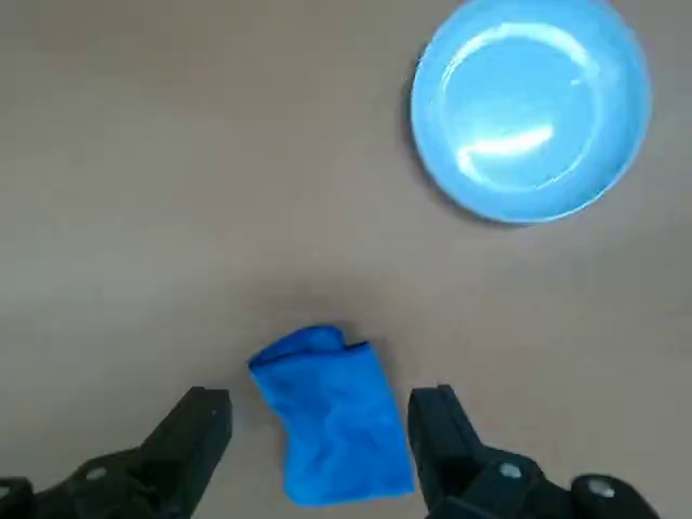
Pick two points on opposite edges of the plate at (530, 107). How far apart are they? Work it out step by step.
Physical size ≈ 20.1 cm
Opposite edges: (410, 112), (651, 112)
Apparent size = 651 - 410 = 241 px
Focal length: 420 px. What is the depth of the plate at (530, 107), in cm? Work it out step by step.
Distance = focal length × physical size / apparent size = 420 × 20.1 / 241 = 35.0 cm
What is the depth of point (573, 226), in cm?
38.0
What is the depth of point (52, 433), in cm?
40.2
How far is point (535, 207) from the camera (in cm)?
36.6
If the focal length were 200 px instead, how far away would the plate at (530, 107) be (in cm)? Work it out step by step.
Distance = focal length × physical size / apparent size = 200 × 20.1 / 241 = 16.7 cm
